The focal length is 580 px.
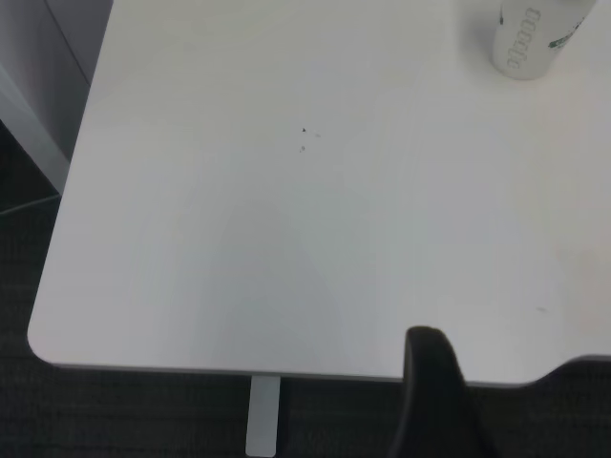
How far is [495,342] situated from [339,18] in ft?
1.244

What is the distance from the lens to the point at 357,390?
1211 millimetres

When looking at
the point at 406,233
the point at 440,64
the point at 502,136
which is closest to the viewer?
the point at 406,233

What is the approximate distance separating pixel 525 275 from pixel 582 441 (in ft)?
2.692

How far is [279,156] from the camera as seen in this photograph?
0.569m

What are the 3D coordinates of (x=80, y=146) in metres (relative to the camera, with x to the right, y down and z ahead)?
(-0.227, -0.088, 0.579)

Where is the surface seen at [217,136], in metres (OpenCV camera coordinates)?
(-0.094, -0.098, 0.580)

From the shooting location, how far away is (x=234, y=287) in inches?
20.19

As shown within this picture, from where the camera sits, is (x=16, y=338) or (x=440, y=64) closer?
(x=440, y=64)

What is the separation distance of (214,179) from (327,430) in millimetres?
772

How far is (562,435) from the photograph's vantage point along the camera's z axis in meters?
1.163

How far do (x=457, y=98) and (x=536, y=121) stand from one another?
7.9 centimetres

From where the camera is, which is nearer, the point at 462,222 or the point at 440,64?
the point at 462,222

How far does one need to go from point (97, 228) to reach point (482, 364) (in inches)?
14.13

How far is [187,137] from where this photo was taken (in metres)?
0.581

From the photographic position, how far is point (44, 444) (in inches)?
46.52

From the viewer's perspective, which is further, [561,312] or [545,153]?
[545,153]

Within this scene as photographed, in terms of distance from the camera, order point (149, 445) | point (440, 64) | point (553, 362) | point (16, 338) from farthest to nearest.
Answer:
point (16, 338) → point (149, 445) → point (440, 64) → point (553, 362)

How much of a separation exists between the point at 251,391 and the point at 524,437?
1.802 ft

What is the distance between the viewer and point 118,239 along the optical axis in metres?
0.536

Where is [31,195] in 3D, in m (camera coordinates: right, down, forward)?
(-0.684, -0.100, 1.437)

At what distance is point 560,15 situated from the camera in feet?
1.696

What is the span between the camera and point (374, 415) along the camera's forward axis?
119.0 cm
